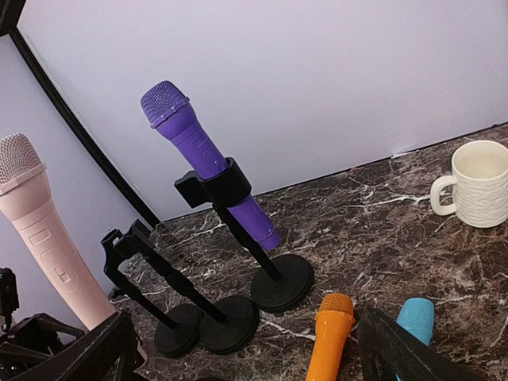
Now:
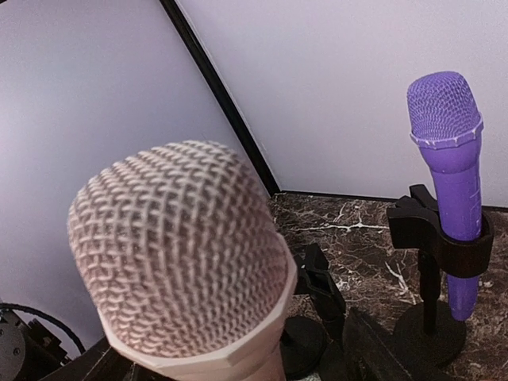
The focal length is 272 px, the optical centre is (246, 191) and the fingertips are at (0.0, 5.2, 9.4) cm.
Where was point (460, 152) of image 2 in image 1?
[171, 121]
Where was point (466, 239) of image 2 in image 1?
[212, 175]
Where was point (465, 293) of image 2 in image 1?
[249, 220]
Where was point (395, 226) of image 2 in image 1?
[184, 192]
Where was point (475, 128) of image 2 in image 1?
[174, 106]
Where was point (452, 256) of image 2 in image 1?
[213, 190]
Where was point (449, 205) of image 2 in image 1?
[188, 157]
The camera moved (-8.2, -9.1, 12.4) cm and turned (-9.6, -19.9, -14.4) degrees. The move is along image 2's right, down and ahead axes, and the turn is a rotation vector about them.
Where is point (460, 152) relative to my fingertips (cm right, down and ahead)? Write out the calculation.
Match in image 1: (171, 121)
Lens distortion: too large to triangulate
Depth ≈ 11.7 cm
Right of the camera ≈ 11.8 cm
Down from the camera ≈ -2.2 cm
Offset = (right, down, depth) − fingertips = (11.8, -2.2, 11.7) − (0.0, 5.2, 9.4) = (11.8, -7.4, 2.3) cm
Between the fingers? no
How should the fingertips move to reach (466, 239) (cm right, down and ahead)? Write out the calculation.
Match in image 1: (212, 175)
Lens distortion: too large to triangulate
Depth ≈ 14.7 cm
Right of the camera ≈ 15.6 cm
Down from the camera ≈ 3.4 cm
Offset = (right, down, depth) − fingertips = (15.6, 3.4, 14.7) − (0.0, 5.2, 9.4) = (15.6, -1.8, 5.3) cm
Between the fingers? no
